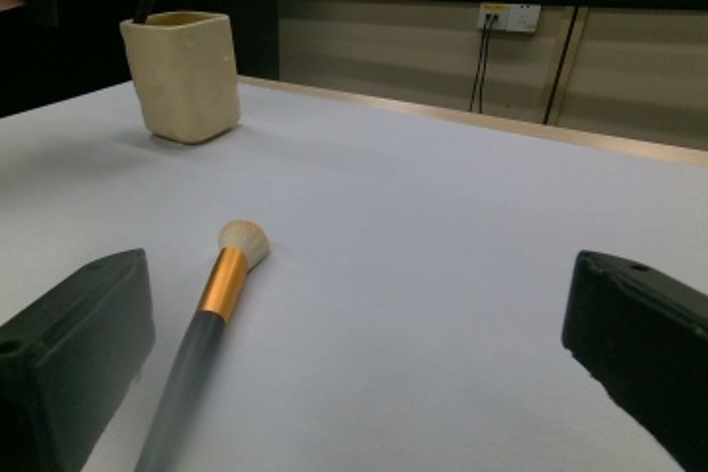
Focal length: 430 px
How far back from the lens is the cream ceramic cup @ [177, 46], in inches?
approx. 14.4 in
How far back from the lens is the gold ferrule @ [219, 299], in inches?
approx. 8.5 in
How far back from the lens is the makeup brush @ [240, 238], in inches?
approx. 9.8 in
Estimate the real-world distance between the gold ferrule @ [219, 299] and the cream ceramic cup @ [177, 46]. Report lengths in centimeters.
approx. 25.6 cm
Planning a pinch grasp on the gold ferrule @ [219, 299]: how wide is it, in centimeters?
approx. 1.7 cm
